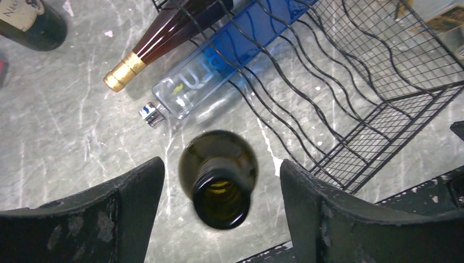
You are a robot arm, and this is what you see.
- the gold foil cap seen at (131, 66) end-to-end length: 0.060 m
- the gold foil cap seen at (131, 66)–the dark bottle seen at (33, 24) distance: 0.137 m
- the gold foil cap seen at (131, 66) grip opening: 0.027 m
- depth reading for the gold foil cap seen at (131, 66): 0.338 m
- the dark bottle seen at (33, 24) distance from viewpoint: 0.318 m
